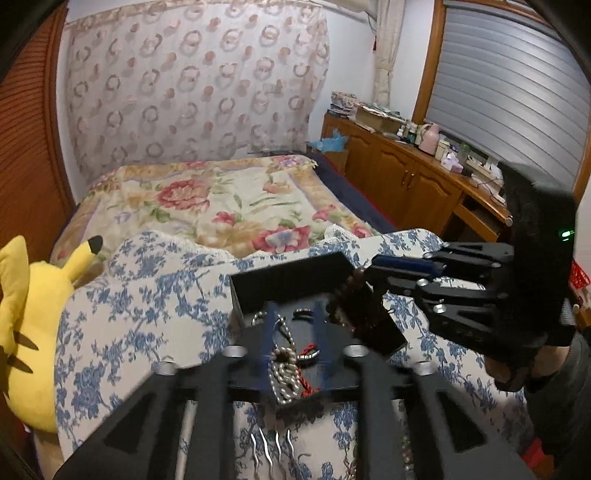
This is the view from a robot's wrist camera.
Please compare point (382, 312) and point (436, 264) and say which is nearer to the camera.
The closer one is point (436, 264).
Determine whether point (480, 246) is positioned at a distance of less than 12 in from the camera. Answer yes or no.
yes
Point (382, 312) from point (422, 373), distance?
Looks like 6.0 in.
